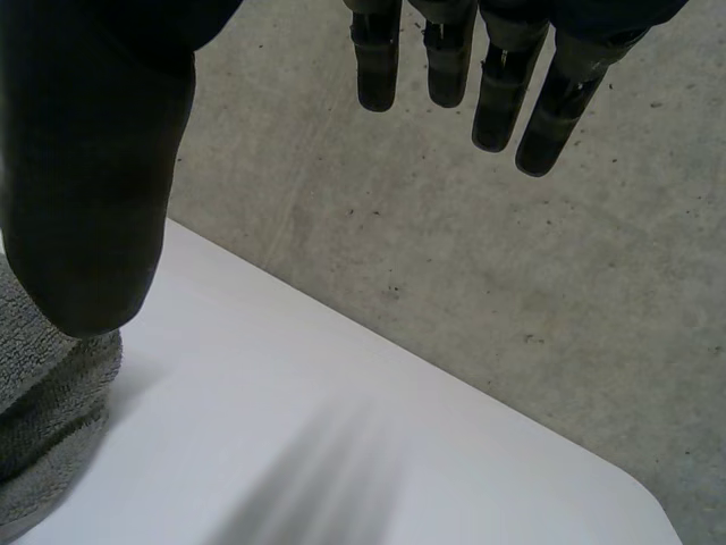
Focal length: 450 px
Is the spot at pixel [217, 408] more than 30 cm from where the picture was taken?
yes

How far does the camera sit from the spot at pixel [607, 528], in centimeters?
48.0 cm

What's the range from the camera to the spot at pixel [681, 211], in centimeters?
55.6 cm

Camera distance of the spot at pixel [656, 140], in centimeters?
55.1 cm

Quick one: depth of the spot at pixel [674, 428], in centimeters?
60.0 cm

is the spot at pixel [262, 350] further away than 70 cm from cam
no

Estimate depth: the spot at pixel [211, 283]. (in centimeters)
61.9 cm

